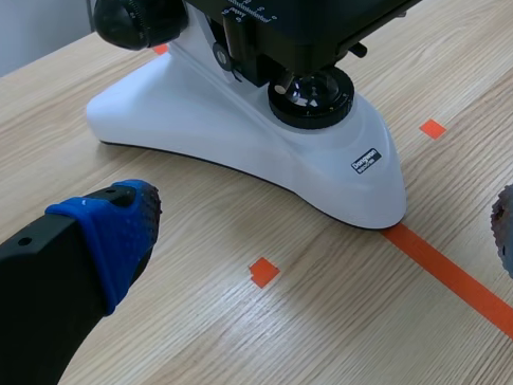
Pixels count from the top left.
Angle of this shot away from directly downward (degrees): 36 degrees
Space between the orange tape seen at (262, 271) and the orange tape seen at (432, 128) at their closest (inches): 7.7 inches
